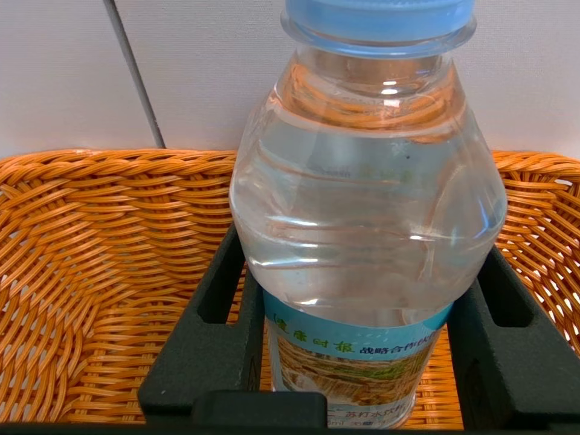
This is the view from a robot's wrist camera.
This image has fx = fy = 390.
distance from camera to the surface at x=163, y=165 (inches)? The surface at x=163, y=165 sits about 7.2 in away.
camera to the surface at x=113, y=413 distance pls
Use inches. I'd estimate 7.5 in.
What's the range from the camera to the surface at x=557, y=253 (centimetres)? The camera is 19.0 cm from the surface at x=557, y=253.
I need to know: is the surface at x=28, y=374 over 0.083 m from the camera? Yes.
